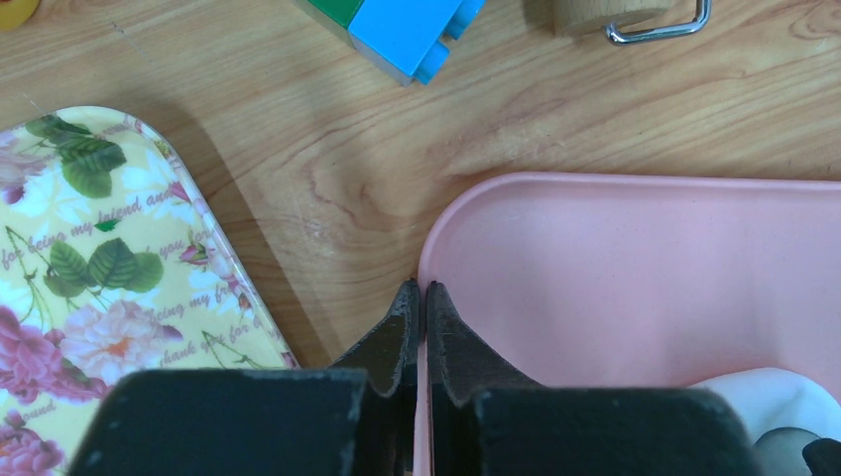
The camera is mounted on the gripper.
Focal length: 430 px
Would moving the gripper left in the camera's view bring it closer to the wooden roller near <588, 20>?
Answer: no
If the image were mistakenly rotated 180 degrees, which side of centre would the wooden roller near <588, 20> land on, right or left?
Answer: left
